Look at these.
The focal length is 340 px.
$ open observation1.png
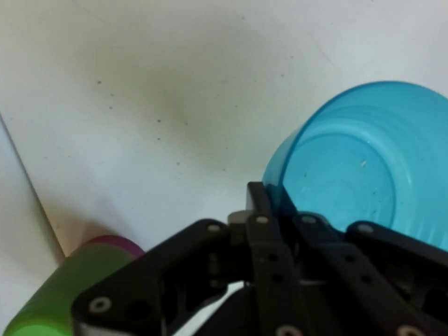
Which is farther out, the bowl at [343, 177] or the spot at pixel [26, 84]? spot at pixel [26, 84]
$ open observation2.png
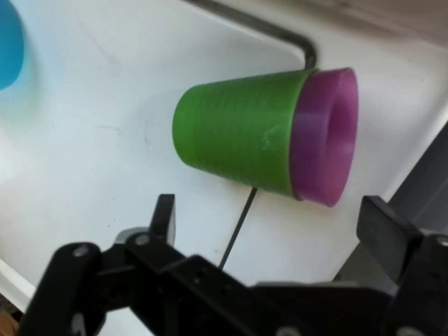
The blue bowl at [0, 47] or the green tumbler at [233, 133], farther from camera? blue bowl
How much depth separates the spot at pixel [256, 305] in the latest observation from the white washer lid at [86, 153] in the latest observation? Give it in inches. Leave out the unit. 9.9
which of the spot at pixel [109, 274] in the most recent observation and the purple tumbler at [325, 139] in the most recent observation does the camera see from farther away purple tumbler at [325, 139] in the most recent observation
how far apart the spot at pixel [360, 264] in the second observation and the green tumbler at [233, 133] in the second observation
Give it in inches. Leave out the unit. 6.0
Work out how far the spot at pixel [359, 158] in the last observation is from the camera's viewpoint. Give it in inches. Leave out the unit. 8.9
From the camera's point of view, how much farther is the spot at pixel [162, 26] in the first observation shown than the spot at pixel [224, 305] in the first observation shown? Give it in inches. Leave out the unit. 6.8
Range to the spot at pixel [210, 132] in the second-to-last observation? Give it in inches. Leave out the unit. 10.6
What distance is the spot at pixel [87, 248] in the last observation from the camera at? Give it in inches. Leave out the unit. 4.1
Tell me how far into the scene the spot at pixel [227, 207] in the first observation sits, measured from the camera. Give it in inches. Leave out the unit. 10.9
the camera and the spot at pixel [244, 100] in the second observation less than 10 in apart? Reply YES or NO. YES.
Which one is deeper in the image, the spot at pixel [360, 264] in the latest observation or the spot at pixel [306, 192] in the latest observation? spot at pixel [360, 264] in the latest observation
